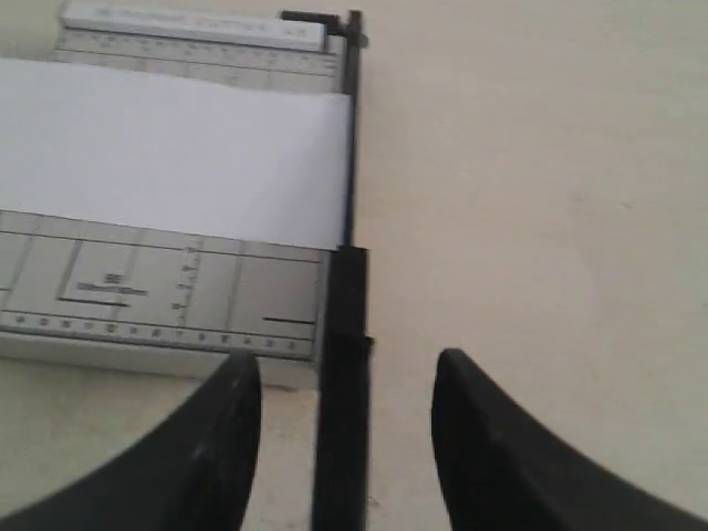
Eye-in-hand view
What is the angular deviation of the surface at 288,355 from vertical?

82 deg.

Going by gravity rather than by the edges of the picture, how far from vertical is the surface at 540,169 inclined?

90 deg.

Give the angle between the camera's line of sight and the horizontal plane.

60 deg.

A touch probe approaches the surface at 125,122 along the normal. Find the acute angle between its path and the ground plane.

90 deg.

